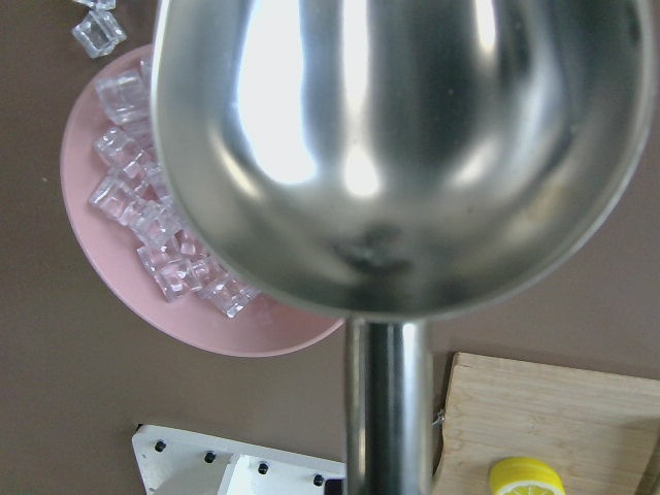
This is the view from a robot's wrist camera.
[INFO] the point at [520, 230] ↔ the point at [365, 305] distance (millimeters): 36
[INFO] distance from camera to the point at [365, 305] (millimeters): 84
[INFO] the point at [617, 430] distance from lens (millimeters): 377
